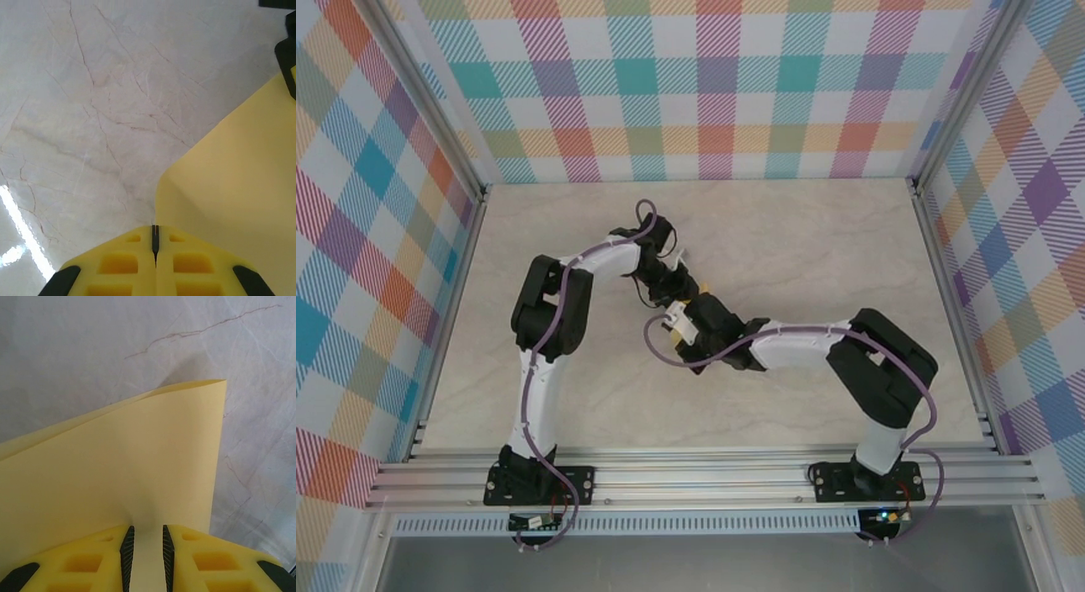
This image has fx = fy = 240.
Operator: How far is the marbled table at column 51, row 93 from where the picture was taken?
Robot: 14.0 centimetres.
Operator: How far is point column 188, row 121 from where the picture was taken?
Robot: 13.3 centimetres.
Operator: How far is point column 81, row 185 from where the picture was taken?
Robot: 12.7 centimetres.
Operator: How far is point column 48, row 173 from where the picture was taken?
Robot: 12.9 centimetres.
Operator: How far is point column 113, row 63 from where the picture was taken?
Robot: 14.3 centimetres.
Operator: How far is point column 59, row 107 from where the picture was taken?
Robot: 13.8 centimetres.
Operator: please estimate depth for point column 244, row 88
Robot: 13.6 centimetres.
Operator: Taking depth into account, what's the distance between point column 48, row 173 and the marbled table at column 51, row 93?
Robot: 4.6 centimetres.
